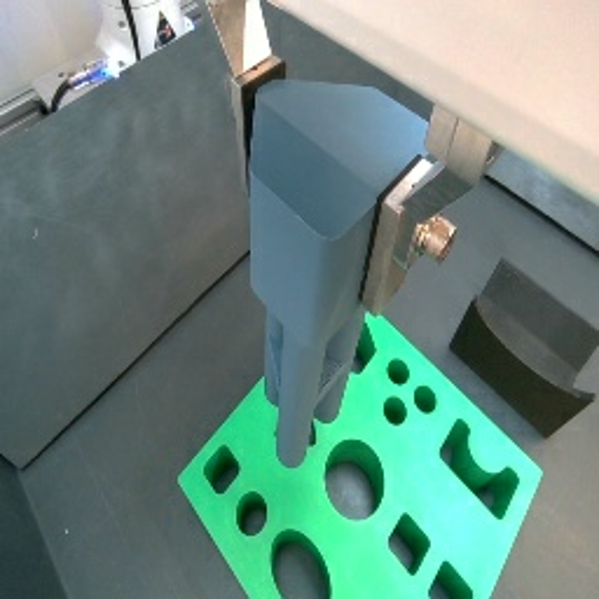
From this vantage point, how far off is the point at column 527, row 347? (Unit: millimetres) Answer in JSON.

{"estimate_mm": 422}

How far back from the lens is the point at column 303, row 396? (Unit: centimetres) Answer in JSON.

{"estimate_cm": 16.6}

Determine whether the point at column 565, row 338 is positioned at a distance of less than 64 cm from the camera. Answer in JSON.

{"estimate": true}

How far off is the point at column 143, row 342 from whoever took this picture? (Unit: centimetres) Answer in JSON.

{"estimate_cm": 41.7}

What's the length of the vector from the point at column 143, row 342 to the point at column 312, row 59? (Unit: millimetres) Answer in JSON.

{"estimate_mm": 333}

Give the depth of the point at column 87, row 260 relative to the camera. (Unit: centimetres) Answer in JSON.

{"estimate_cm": 31.9}

